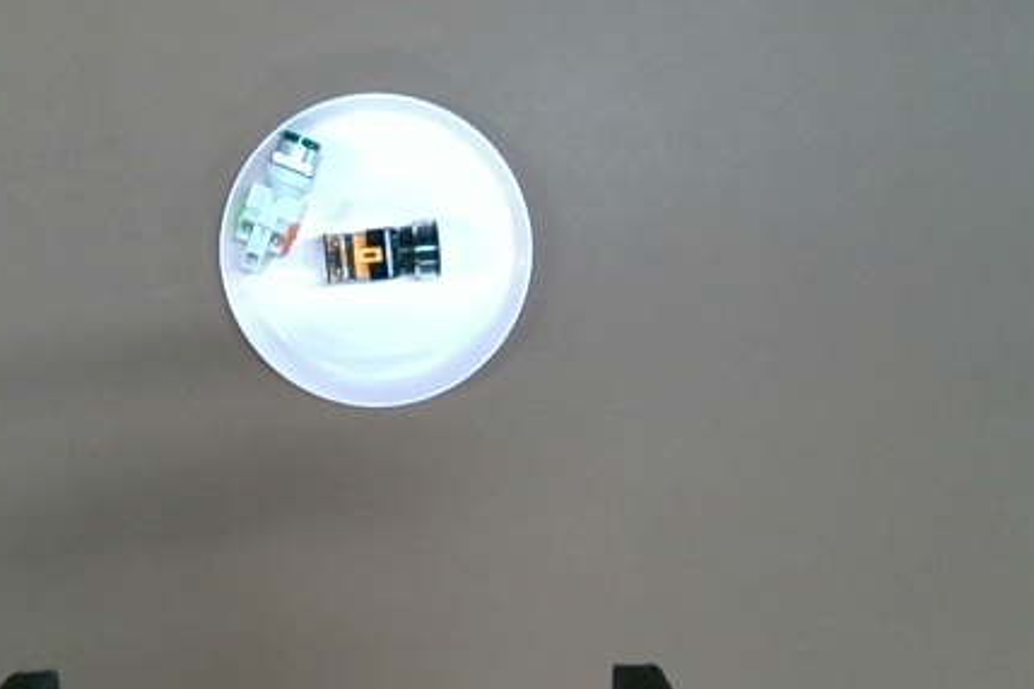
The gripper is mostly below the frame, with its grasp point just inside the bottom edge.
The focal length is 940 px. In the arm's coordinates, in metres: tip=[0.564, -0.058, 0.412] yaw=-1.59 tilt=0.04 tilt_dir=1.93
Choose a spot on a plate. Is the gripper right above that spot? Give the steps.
Plate: pixel (362, 343)
Spot straight below the gripper: (399, 354)
Offset right in the image ≈ -0.022 m
Offset up in the image ≈ 0.008 m
Image right, in the arm's axes = (cos(yaw), sin(yaw)) = (cos(-1.59), sin(-1.59)) = (-0.019, -1.000)
Image up, in the arm's axes = (-sin(yaw), cos(yaw)) = (1.000, -0.019)
Move = offset right × image right + offset up × image up = -0.022 × (-0.019, -1.000) + 0.008 × (1.000, -0.019) = (0.008, 0.022) m
Target = tip + move = (0.564, -0.058) + (0.008, 0.022) = (0.572, -0.036) m
Distance to move = √(0.008² + 0.022²) = 0.023 m
Lined up (within 0.02 m)? 0.023 ≥ 0.02, so no
